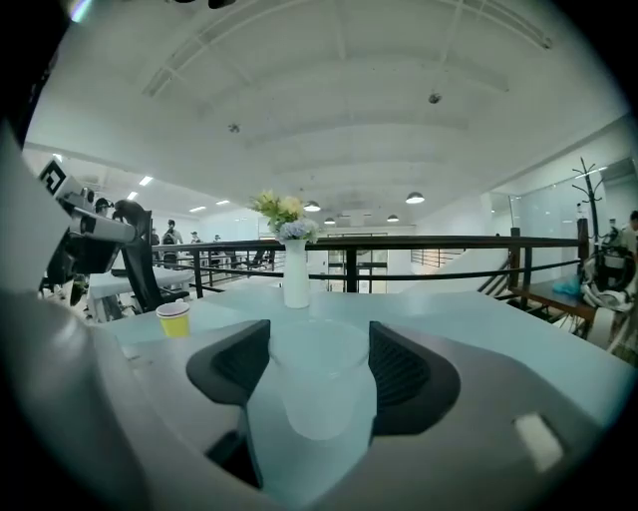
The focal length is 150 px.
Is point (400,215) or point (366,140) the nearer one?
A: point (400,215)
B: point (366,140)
B
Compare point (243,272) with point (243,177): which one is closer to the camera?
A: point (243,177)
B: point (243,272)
B
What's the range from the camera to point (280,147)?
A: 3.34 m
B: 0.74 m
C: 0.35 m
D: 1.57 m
A
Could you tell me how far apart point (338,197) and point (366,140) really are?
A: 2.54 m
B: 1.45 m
A
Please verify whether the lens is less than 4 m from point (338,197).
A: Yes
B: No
B
